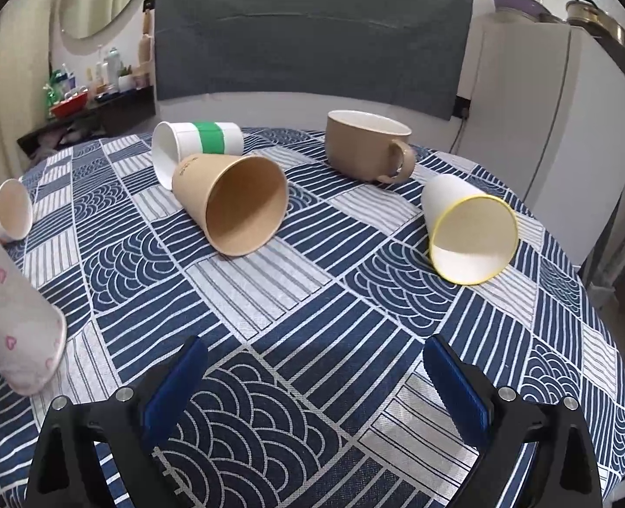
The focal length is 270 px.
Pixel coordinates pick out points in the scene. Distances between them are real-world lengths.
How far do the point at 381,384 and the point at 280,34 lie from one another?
0.993m

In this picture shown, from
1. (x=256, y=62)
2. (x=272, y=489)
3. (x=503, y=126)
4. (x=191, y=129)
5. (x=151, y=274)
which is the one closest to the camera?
(x=272, y=489)

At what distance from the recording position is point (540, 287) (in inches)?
7.72

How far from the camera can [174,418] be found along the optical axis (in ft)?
0.234

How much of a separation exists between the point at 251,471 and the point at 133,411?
0.063 m

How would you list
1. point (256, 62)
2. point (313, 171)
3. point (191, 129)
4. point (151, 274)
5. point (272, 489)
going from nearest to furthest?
point (272, 489) < point (151, 274) < point (191, 129) < point (313, 171) < point (256, 62)

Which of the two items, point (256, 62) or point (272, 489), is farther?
point (256, 62)

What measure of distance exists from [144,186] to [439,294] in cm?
31.5

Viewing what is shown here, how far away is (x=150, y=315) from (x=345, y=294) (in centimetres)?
12.6

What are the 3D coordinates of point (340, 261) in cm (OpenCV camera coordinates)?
(2.0, 0.6, 19.4)

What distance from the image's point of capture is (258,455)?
0.093 m

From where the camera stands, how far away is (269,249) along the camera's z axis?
19.6 centimetres

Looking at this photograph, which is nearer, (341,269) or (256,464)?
(256,464)

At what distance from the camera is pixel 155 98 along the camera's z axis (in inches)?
31.95

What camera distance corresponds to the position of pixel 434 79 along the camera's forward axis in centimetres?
74.9

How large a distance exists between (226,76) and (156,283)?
92.8 cm

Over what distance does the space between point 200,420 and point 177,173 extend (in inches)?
7.07

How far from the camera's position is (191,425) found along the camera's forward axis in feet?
0.321

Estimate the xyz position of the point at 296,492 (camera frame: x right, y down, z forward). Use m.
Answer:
(-0.007, 0.102, 0.081)

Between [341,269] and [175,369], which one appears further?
[341,269]

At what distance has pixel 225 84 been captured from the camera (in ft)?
2.618

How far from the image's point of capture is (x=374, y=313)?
0.161 metres

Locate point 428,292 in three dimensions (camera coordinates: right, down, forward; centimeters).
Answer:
(8.3, 2.7, 17.8)
